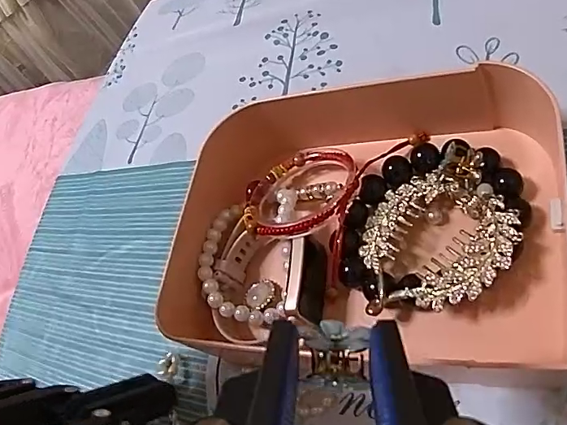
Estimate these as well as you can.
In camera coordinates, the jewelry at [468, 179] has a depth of 22.2 centimeters.
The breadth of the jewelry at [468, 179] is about 8.6 centimeters.
